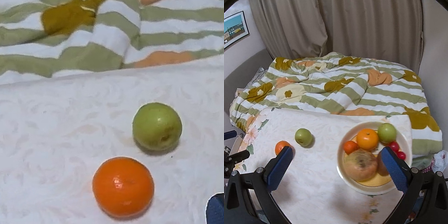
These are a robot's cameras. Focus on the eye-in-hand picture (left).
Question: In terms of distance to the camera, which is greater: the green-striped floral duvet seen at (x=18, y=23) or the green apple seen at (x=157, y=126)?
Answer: the green-striped floral duvet

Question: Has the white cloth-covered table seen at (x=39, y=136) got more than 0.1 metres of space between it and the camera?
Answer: yes

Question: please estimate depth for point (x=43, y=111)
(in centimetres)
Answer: 31.1 centimetres

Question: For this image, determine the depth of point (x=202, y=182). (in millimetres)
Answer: 268 millimetres

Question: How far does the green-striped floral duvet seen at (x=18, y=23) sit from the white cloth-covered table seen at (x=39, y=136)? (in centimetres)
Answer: 49.8 centimetres

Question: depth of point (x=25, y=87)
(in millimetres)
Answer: 333 millimetres

